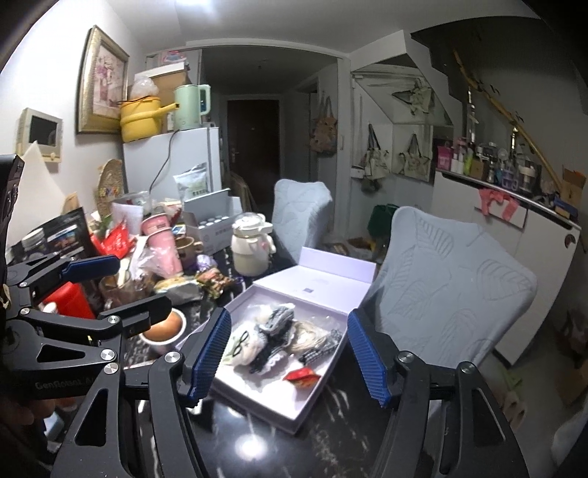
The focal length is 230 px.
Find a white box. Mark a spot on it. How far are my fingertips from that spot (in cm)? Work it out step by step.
Where the fingertips would meet: at (291, 313), depth: about 12.9 cm
White box: at (215, 236), depth: about 71.9 cm
Forward = object depth - fingertip depth = 71.9 - 12.9 = 59.0 cm
Right of the fingertips: about -24.6 cm
Down from the fingertips: about -8.4 cm
Total distance = sqrt(forward^2 + right^2 + down^2) = sqrt(59.0^2 + (-24.6)^2 + (-8.4)^2) = 64.5 cm
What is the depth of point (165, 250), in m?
0.514
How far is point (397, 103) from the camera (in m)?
1.763
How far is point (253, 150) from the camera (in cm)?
361.6
